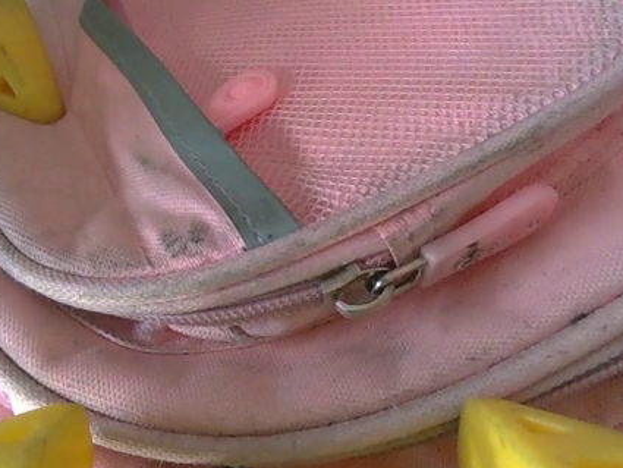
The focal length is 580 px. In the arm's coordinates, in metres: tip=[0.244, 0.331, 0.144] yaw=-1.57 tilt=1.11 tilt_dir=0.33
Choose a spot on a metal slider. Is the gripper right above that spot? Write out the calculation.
Metal slider: pixel (377, 285)
Where the gripper would land: (271, 431)
Offset right in the picture ≈ 0.023 m
Offset up in the picture ≈ 0.018 m
Picture right, in the arm's axes = (cos(yaw), sin(yaw)) = (cos(-1.57), sin(-1.57)) = (0.001, -1.000)
Picture up, in the arm's axes = (-sin(yaw), cos(yaw)) = (1.000, 0.001)
Move = offset right · picture right + offset up · picture up = 0.023 · (0.001, -1.000) + 0.018 · (1.000, 0.001) = (0.018, -0.023) m
Goal = tip + move = (0.244, 0.331) + (0.018, -0.023) = (0.262, 0.308) m
Distance to move = √(0.018² + (-0.023)²) = 0.029 m
Lined up (within 0.02 m)? 0.029 ≥ 0.02, so no
